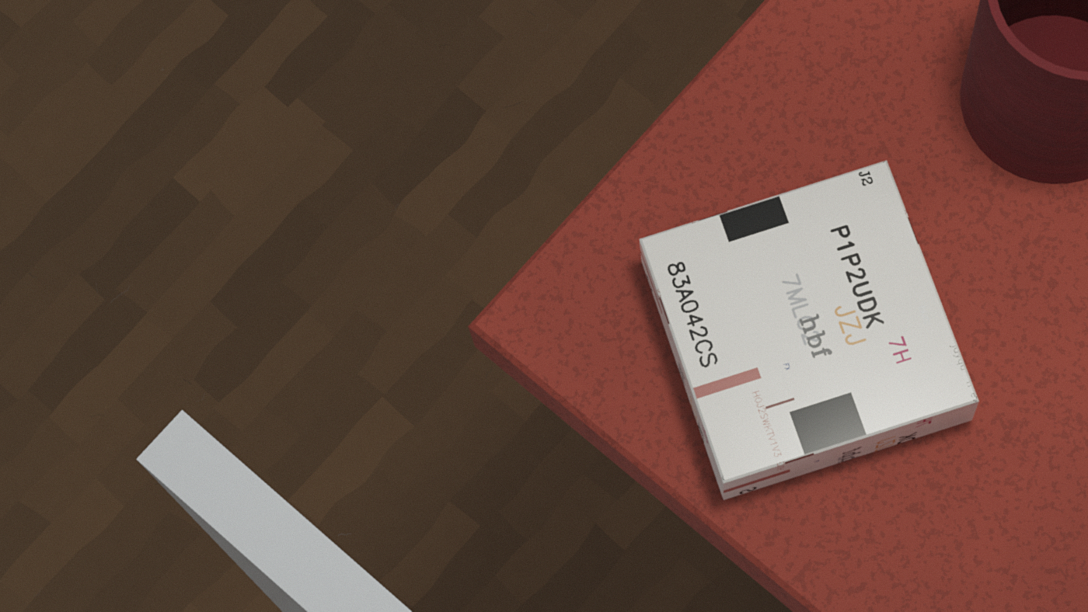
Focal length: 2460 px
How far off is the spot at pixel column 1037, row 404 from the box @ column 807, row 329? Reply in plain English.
The segment joining the box @ column 807, row 329 and the spot at pixel column 1037, row 404 has a length of 8.7 cm.
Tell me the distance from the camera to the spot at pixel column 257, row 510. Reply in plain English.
The spot at pixel column 257, row 510 is at a depth of 72.9 cm.
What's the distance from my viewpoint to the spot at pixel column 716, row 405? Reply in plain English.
The range from the camera to the spot at pixel column 716, row 405 is 84.0 cm.
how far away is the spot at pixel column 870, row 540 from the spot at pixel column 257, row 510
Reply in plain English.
The 3D distance between the spot at pixel column 257, row 510 and the spot at pixel column 870, row 540 comes to 23.2 cm.
